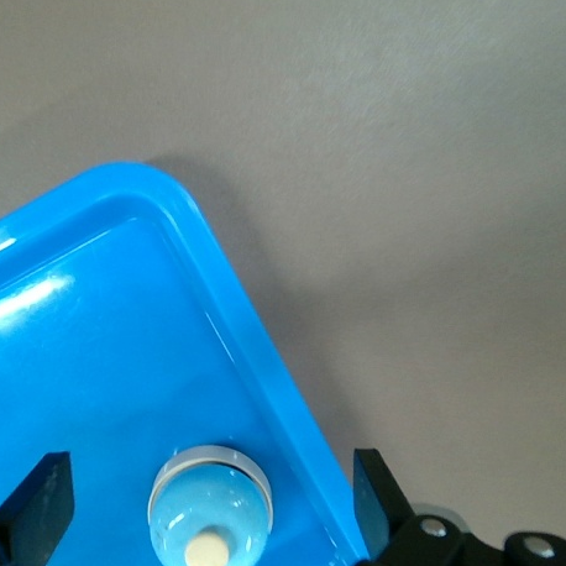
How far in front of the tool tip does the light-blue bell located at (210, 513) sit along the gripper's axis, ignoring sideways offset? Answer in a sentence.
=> Measured along the approach axis, the fingertips are short of the light-blue bell located at (210, 513) by 5.5 centimetres.
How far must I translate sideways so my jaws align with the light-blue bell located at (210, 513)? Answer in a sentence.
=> Lining my fingers up with the light-blue bell located at (210, 513) takes a sideways move of 0.4 centimetres to the left.
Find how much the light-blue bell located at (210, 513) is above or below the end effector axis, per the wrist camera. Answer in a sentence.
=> In gripper coordinates, the vertical delta from the gripper's pointing axis to the light-blue bell located at (210, 513) is 5.5 centimetres down.
